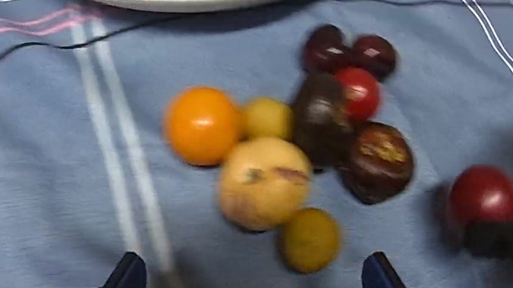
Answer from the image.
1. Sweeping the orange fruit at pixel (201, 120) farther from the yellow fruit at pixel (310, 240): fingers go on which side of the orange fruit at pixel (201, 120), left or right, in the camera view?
right
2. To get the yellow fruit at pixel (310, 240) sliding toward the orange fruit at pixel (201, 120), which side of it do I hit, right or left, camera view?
right
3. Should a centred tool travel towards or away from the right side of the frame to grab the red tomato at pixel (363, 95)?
towards
